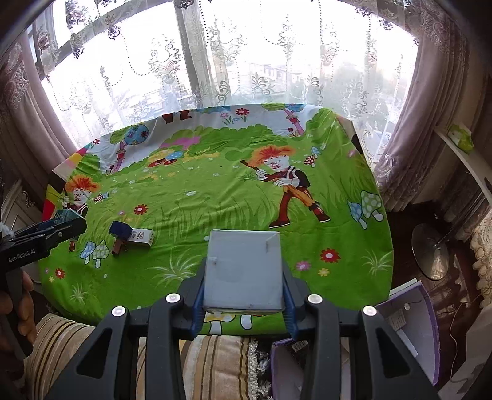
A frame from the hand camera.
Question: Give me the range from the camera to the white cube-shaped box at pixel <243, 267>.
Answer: 9.4 cm

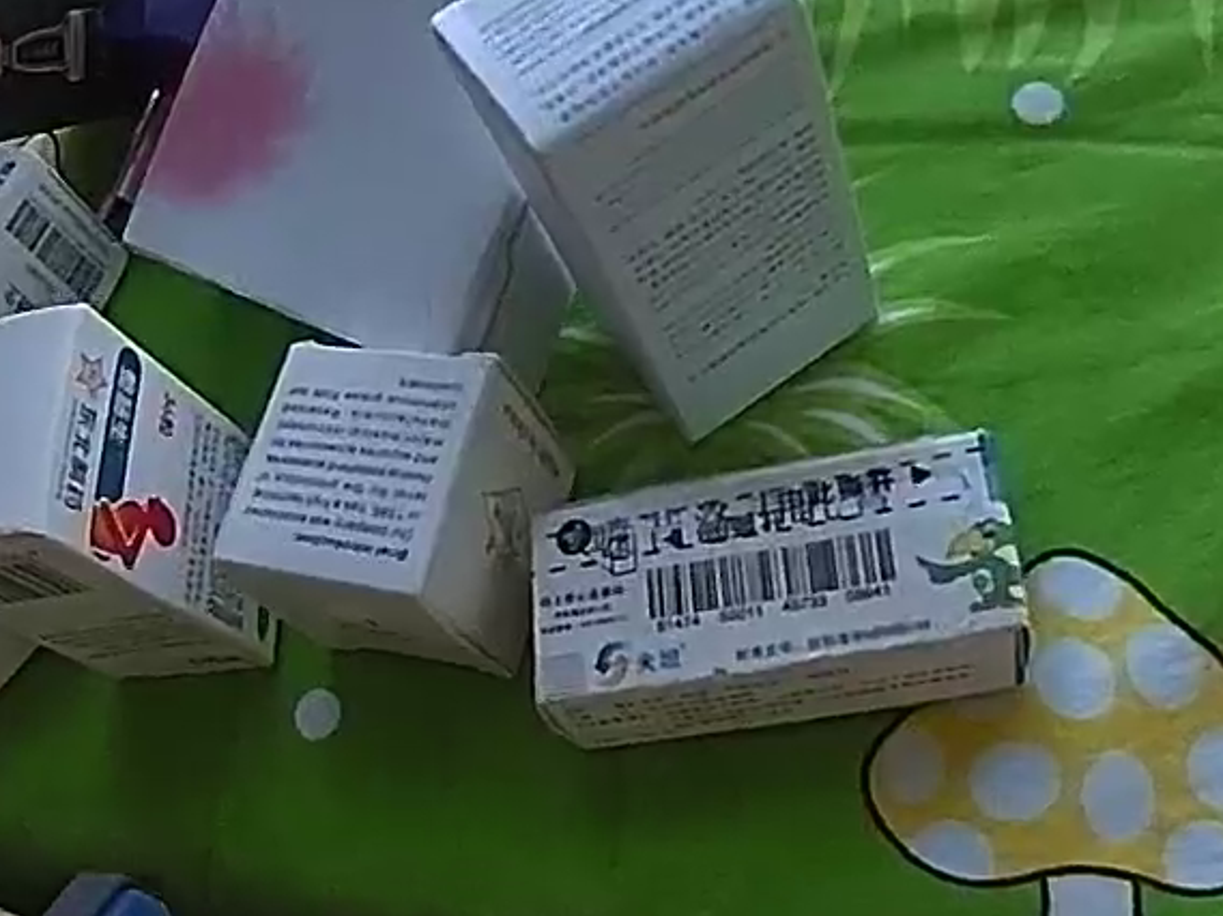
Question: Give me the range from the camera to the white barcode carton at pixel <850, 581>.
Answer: 19.3 cm

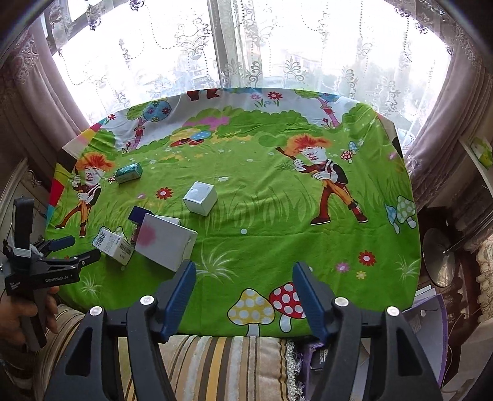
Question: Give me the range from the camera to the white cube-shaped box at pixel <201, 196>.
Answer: 31.1 cm

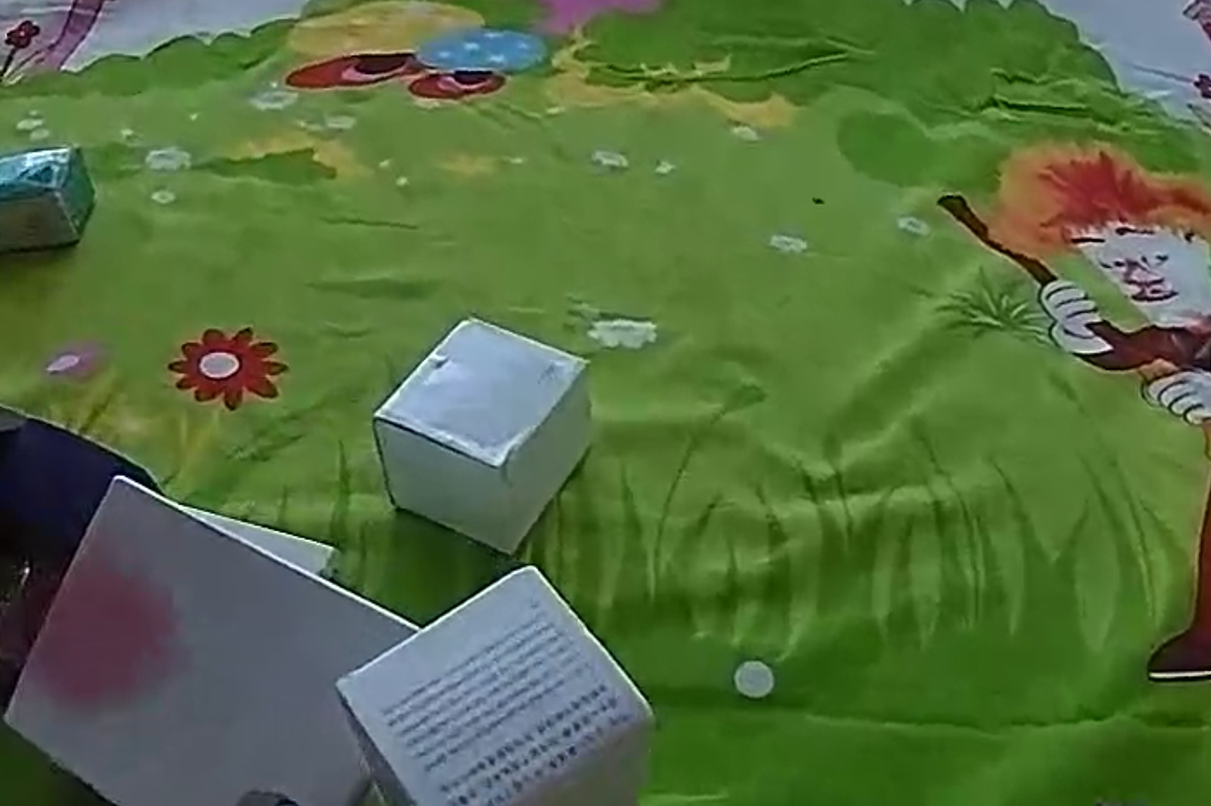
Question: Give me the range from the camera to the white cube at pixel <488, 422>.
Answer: 26.3 cm

